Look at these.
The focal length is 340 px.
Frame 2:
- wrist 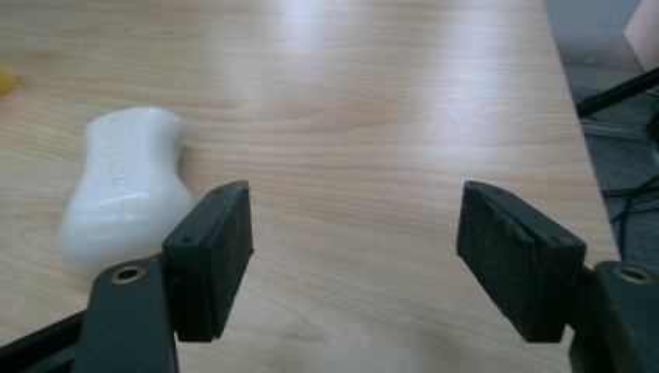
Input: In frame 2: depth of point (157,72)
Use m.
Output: About 0.269 m.
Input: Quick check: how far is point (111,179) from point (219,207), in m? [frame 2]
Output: About 0.084 m, straight-line.
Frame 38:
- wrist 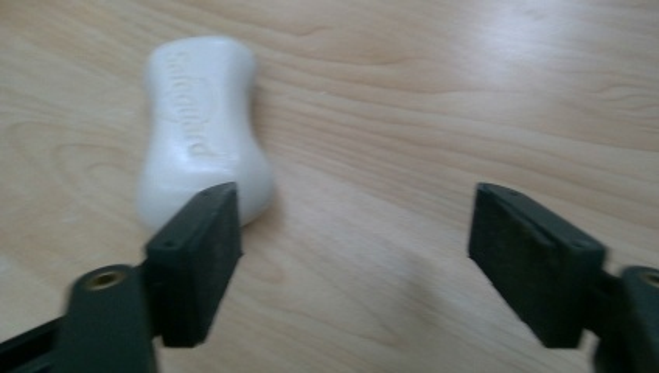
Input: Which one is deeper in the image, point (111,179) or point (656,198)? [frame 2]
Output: Point (656,198) is the more distant one.
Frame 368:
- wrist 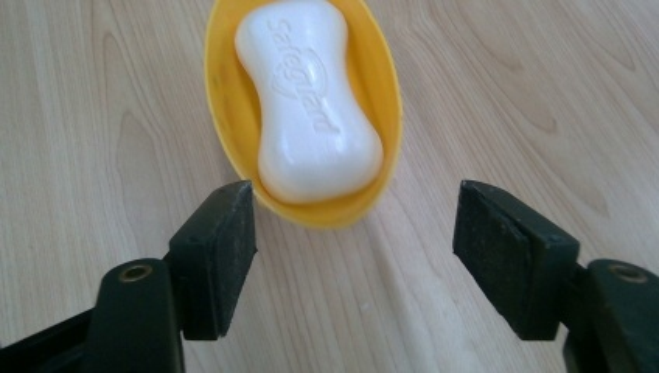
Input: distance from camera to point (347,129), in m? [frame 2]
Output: 0.196 m.
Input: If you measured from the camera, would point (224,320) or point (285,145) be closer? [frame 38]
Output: Should be point (224,320).
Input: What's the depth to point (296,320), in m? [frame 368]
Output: I'd estimate 0.162 m.
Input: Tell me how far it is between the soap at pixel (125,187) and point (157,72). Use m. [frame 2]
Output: Looks like 0.174 m.
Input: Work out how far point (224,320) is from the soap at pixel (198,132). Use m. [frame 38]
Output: 0.069 m or so.
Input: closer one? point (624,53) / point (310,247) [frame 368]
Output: Point (310,247) is in front.
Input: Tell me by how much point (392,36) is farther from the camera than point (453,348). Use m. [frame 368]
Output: 0.048 m.
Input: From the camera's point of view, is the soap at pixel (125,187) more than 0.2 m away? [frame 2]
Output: No
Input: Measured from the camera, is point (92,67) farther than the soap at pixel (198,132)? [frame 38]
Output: Yes
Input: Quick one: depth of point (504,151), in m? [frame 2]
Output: The depth is 0.174 m.
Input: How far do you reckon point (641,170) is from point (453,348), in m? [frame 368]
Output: It's about 0.139 m.
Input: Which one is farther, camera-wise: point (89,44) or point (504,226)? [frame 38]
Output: That would be point (89,44).
